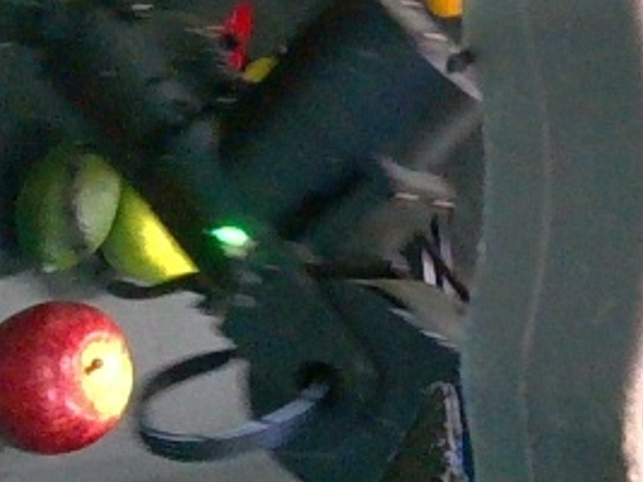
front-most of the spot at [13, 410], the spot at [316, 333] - the spot at [316, 333]
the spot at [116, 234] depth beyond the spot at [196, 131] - 309 millimetres
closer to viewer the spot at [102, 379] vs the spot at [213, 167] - the spot at [213, 167]
